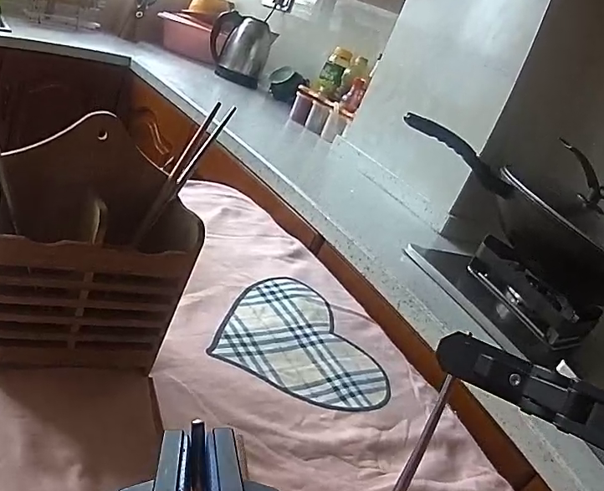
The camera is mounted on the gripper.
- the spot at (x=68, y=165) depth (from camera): 0.336 metres
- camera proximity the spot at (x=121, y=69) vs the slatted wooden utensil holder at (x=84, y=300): The slatted wooden utensil holder at (x=84, y=300)
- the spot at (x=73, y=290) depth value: 0.320 metres
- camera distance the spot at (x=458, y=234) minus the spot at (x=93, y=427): 0.664 metres
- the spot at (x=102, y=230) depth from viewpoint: 0.308 metres
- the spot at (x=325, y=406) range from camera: 0.459 metres
